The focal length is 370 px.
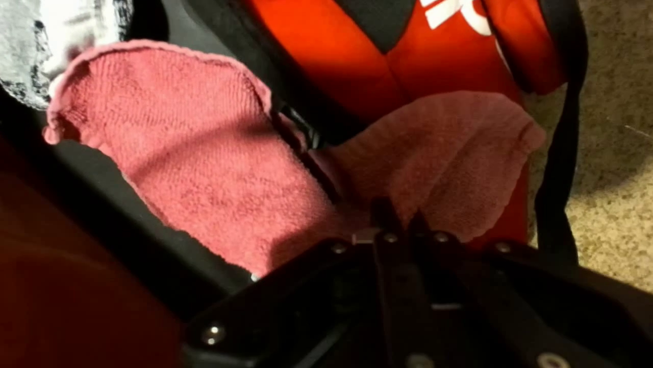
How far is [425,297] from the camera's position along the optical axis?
0.297ft

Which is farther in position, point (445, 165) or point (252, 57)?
point (445, 165)

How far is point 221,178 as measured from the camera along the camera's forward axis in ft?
0.591

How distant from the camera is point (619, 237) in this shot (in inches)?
11.74

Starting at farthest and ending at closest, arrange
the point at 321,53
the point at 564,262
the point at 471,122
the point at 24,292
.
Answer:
the point at 24,292 > the point at 471,122 > the point at 321,53 > the point at 564,262

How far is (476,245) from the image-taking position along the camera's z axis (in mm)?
198

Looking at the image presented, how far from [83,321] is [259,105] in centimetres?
15.6

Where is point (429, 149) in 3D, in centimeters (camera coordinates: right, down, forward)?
(4.4, -1.5, 16.5)

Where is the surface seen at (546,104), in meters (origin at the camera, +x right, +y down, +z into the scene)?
(0.146, -0.054, 0.251)

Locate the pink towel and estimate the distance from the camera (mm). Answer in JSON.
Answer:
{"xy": [204, 153], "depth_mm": 183}

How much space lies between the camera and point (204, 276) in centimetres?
30.9

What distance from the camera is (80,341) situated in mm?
199

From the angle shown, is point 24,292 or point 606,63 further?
point 606,63

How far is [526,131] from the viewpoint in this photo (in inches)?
7.32

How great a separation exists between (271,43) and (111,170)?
8.12 inches

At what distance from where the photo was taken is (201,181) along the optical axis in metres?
0.182

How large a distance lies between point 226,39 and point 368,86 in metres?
0.058
